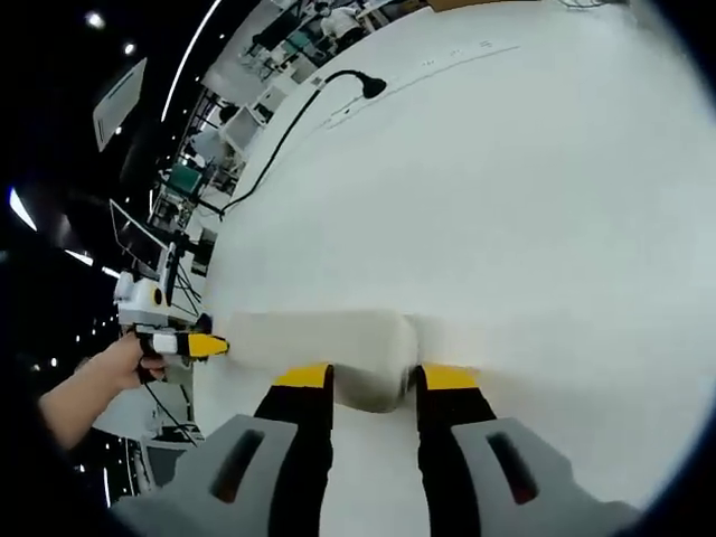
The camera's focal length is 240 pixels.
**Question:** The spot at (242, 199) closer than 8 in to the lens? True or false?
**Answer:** false

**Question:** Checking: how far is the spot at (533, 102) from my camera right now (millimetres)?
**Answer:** 127 mm

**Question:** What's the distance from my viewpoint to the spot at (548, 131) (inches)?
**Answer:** 4.5 in

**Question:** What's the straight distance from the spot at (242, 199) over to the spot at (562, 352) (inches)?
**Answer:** 23.8 in

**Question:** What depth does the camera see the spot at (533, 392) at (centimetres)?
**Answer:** 8.4 cm

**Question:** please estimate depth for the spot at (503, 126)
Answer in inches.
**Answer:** 5.5 in

